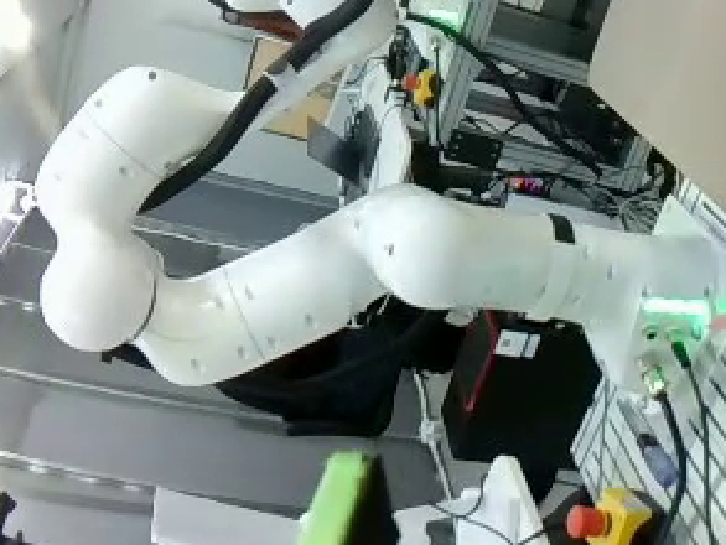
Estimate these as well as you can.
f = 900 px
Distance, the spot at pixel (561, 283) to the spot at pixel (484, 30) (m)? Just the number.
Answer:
1.41
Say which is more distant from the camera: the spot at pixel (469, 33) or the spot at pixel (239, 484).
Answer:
spot at pixel (239, 484)
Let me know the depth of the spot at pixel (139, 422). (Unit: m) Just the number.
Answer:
3.86
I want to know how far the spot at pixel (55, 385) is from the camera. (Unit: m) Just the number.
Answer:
3.83
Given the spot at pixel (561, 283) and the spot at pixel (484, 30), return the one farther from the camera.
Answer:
spot at pixel (484, 30)
